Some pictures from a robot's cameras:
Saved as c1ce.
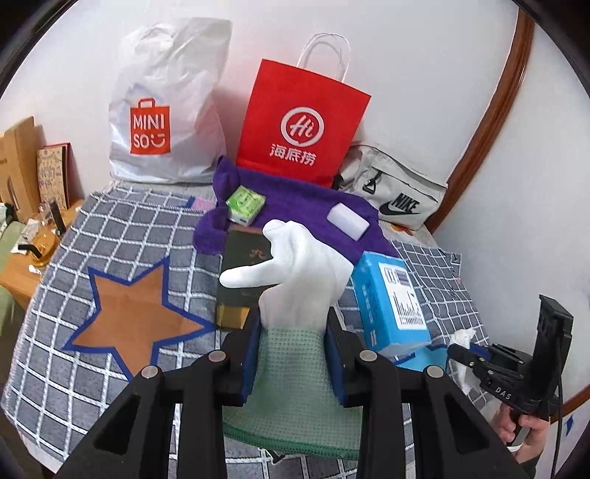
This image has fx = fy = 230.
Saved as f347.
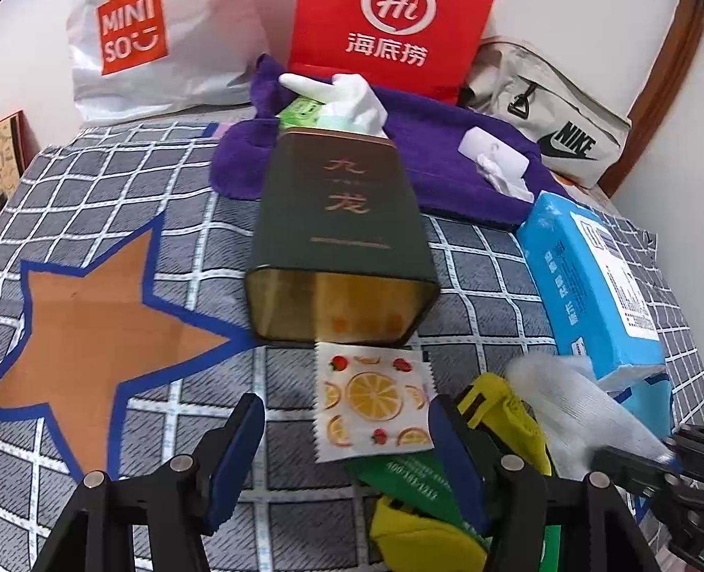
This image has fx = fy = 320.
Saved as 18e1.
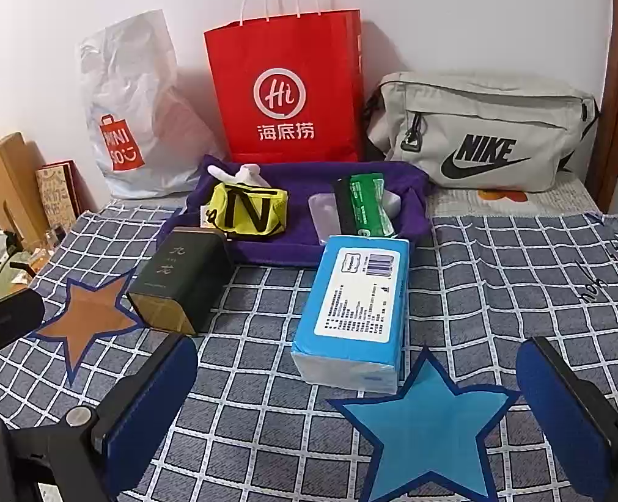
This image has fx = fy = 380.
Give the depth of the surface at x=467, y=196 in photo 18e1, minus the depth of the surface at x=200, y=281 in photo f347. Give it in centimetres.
37.8
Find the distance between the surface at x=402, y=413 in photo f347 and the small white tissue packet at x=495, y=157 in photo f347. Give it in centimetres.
31.1
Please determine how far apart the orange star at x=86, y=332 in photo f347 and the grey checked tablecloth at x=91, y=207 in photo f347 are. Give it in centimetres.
12.2
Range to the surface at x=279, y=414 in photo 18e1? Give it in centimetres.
31.8
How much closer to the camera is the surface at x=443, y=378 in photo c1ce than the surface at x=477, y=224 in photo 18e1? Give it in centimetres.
42.8
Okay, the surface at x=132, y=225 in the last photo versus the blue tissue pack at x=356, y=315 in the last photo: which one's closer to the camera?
blue tissue pack at x=356, y=315 in the last photo
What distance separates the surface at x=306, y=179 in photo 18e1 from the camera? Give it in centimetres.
61.2
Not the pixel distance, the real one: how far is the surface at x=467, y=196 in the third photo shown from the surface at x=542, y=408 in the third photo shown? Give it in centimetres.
51.9
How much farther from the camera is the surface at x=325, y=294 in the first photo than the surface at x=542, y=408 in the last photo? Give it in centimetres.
3.3
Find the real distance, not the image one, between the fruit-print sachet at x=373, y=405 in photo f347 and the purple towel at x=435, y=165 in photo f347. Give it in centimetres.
25.6
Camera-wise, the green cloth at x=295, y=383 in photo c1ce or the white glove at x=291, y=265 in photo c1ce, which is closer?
green cloth
